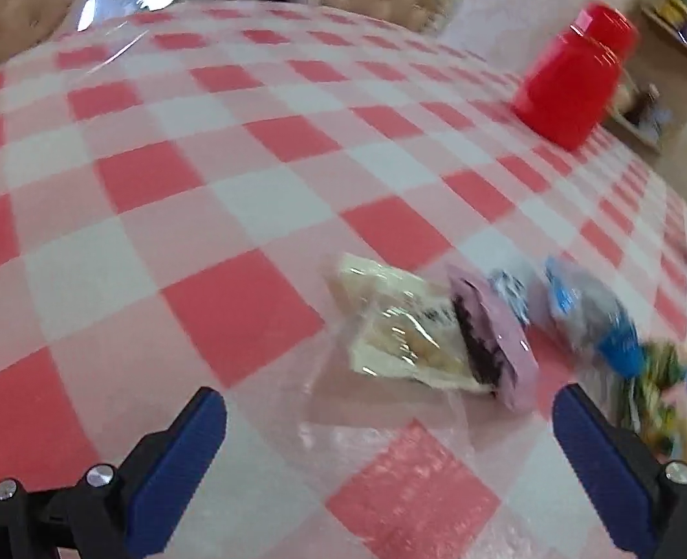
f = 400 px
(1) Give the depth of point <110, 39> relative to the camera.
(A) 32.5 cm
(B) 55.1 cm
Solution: (A)
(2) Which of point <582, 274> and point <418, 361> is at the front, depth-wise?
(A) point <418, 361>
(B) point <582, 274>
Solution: (A)
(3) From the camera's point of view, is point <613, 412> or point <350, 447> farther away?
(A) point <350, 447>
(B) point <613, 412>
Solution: (B)
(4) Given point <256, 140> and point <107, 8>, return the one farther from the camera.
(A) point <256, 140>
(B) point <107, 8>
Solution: (B)
